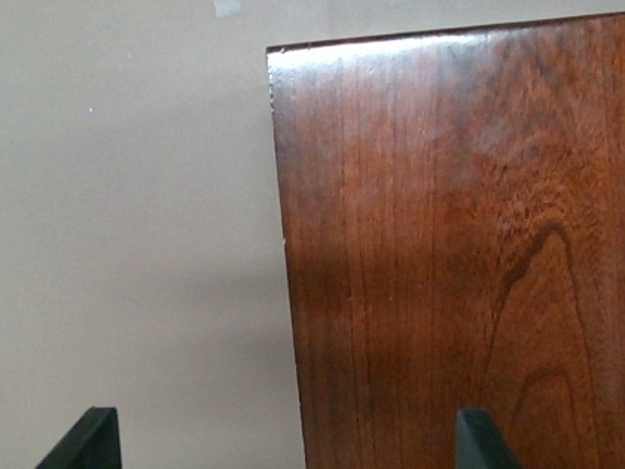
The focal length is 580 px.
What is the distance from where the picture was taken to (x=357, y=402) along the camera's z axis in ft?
1.175

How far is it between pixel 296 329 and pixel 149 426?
1.082 ft

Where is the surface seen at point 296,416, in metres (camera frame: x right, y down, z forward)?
(-0.016, 0.185, 0.589)

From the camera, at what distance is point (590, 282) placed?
338 millimetres

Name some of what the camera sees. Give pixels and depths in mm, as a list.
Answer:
- box (511, 286): 341 mm

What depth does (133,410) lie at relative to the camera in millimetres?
598

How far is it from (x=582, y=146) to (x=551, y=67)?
0.155 ft

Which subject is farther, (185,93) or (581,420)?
(185,93)

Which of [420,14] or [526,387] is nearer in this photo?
[526,387]

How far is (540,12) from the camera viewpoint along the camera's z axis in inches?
20.03

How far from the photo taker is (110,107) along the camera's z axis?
543 millimetres

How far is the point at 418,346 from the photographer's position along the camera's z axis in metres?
0.350

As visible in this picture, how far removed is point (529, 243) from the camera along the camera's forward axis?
335 mm

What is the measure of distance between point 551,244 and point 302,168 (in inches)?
5.90

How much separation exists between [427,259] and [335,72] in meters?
0.120

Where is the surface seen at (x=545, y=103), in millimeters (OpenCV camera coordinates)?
(129, -73, 321)

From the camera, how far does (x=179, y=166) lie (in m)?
0.550
